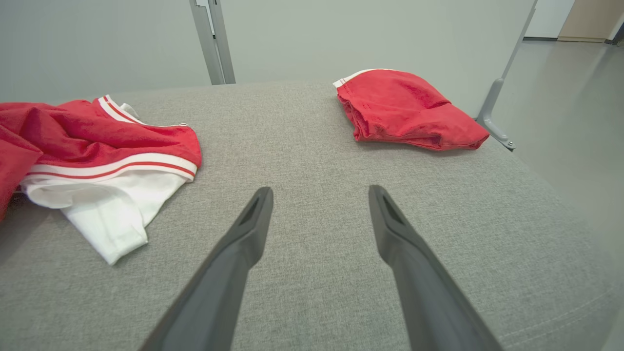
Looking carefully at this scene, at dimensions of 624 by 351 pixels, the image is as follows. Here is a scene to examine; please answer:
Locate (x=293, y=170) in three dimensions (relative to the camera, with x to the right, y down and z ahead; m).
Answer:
(-0.017, -0.004, 0.249)

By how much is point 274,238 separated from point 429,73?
87.4 cm

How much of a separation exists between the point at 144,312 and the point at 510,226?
299mm

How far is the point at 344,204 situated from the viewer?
0.219 metres

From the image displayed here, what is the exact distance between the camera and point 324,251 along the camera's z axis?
0.189m

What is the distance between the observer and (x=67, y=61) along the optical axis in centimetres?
64.6

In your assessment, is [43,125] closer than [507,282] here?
No

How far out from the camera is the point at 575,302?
0.169 m

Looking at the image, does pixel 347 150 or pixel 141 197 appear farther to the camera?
pixel 347 150

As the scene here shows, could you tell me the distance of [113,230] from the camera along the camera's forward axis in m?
0.185

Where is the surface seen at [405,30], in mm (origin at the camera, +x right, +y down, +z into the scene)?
(296, -443, 731)

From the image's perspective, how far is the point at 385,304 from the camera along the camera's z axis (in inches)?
6.58

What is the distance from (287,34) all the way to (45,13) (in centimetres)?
62.4

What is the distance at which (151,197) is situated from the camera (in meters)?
0.212

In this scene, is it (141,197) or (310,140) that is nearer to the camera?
(141,197)

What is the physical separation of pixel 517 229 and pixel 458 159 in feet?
0.308

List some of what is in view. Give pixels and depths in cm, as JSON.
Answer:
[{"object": "garment", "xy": [97, 151], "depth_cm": 22.3}]

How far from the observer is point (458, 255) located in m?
0.190
